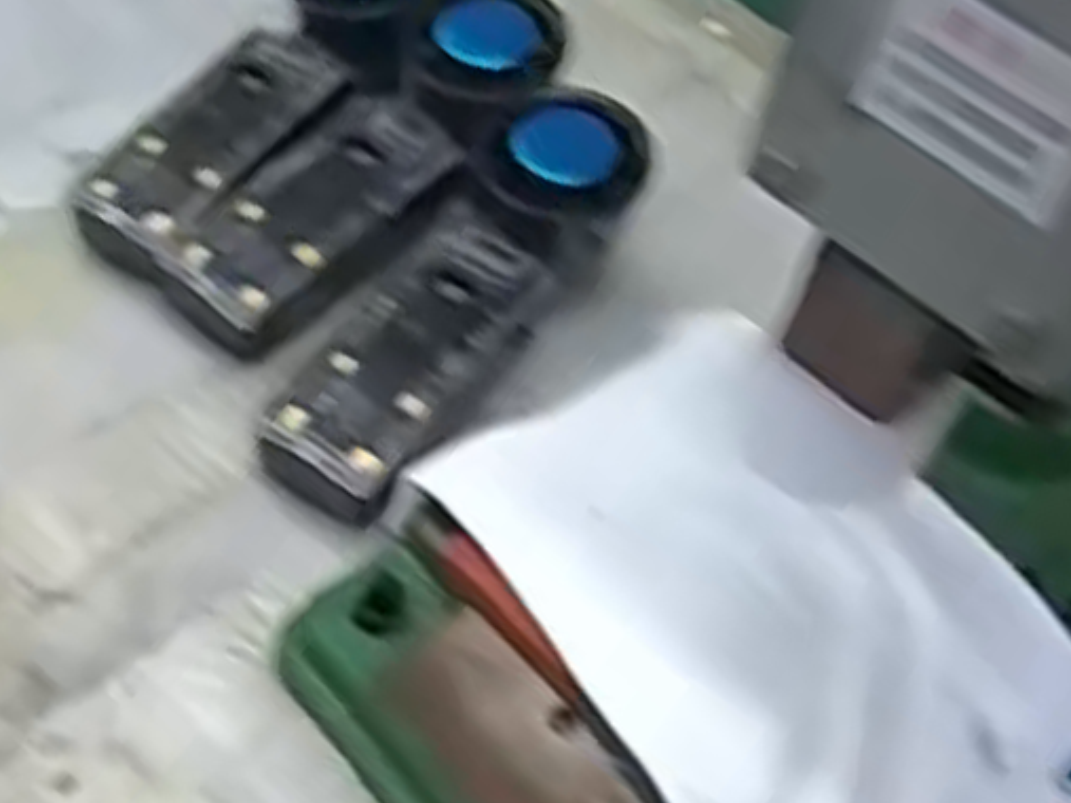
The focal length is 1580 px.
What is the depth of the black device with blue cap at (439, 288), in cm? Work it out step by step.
Opposite edges: (620, 104), (303, 499)
Real span ≈ 15.7 cm
Apparent span = √((620 - 303)² + (499 - 104)²) = 506 px
Depth = focal length × real span / apparent span = 1580 × 15.7 / 506 = 49.0 cm
